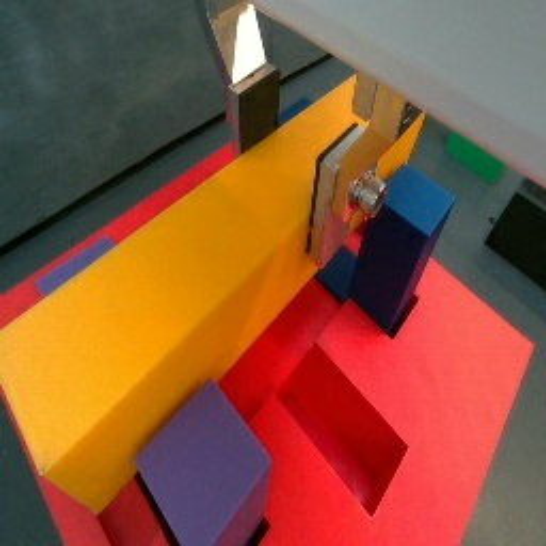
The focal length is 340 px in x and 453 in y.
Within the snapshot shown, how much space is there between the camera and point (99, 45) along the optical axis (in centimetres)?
29.9

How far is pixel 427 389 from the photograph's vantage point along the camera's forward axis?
0.180 meters

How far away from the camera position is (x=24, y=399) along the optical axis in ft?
0.275

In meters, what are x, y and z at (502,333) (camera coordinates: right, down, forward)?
(0.143, 0.027, 0.200)

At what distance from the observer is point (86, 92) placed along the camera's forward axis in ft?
0.966

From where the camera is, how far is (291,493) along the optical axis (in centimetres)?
15.0

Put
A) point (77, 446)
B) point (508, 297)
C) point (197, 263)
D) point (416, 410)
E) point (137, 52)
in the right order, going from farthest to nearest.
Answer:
point (137, 52) → point (508, 297) → point (416, 410) → point (197, 263) → point (77, 446)

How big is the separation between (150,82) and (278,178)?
254 mm

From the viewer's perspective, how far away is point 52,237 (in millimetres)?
281

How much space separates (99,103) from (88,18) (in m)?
0.055

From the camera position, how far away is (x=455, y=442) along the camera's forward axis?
0.167 meters

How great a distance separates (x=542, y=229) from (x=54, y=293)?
344 mm

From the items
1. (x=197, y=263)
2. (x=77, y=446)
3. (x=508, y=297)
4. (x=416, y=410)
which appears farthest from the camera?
(x=508, y=297)

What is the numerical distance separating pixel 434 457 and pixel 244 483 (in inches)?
4.39

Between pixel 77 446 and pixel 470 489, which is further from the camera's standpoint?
pixel 470 489

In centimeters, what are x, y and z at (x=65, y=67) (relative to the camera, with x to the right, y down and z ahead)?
(-17.4, -13.5, 28.5)

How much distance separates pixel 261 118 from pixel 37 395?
0.348 ft

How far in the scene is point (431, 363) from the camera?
187mm

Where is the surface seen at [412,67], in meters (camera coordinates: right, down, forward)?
(0.023, -0.025, 0.052)

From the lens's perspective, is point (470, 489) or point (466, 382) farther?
point (466, 382)

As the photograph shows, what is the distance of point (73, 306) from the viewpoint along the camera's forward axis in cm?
9.8

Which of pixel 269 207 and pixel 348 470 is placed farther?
pixel 348 470

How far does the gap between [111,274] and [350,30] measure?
85mm
